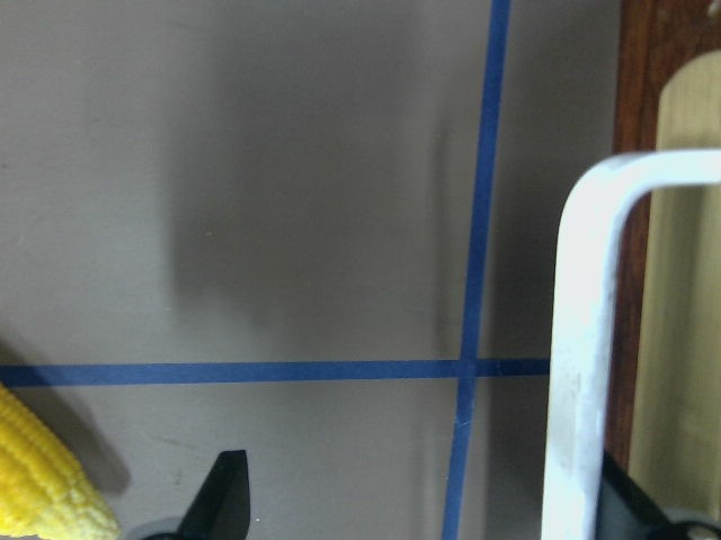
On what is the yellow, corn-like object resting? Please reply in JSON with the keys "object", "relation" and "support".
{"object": "yellow corn-like object", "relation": "on", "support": "grey surface"}
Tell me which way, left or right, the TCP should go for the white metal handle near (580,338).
right
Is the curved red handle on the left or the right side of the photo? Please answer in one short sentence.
The curved handle is on the right side, but it is white rather than red.
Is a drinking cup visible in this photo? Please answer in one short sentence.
No, a drinking cup is not visible in this photo.
